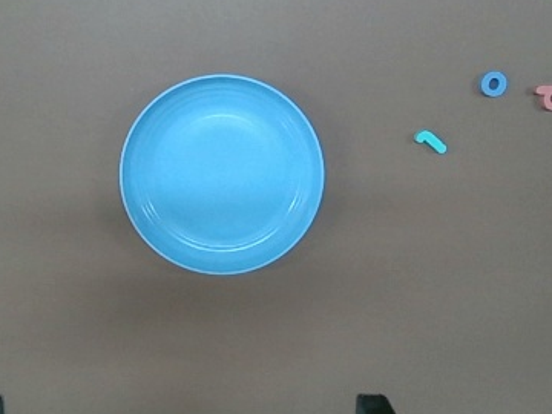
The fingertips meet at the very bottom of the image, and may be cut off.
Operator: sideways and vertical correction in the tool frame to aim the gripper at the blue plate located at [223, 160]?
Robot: right: 0.013 m, then up: 0.047 m
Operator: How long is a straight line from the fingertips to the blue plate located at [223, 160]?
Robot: 0.434 m
